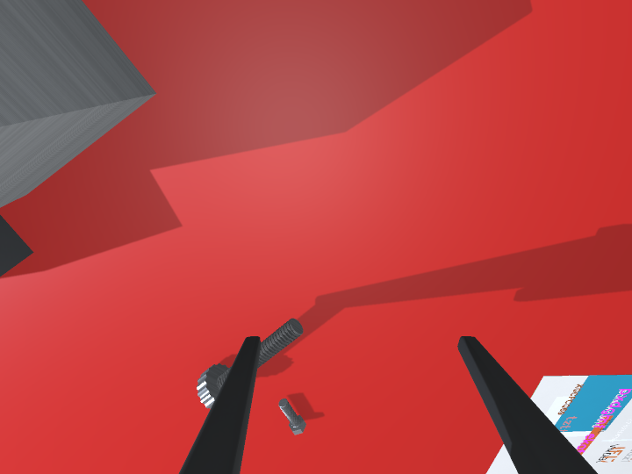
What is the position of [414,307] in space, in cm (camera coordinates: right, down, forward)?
(4.4, 3.1, 14.2)

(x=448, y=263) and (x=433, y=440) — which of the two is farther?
(x=433, y=440)

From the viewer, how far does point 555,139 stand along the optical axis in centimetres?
11.0

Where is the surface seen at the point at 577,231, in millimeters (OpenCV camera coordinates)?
(105, -2, 128)

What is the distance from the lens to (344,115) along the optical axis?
0.101m

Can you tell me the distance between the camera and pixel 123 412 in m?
0.163

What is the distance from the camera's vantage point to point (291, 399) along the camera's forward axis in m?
0.167

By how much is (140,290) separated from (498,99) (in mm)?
147

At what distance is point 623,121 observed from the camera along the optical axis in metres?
0.108

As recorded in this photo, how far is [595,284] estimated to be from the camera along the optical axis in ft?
0.467

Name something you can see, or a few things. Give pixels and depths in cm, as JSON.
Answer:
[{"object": "bolt", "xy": [292, 417], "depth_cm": 16.4}]

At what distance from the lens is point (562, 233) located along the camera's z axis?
0.128m

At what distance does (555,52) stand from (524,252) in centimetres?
7.3

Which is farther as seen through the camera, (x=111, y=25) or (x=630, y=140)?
(x=630, y=140)

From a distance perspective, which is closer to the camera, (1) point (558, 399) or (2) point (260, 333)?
(2) point (260, 333)

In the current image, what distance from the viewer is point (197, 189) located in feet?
0.360

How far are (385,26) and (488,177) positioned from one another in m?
0.062

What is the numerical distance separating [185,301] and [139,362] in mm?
44
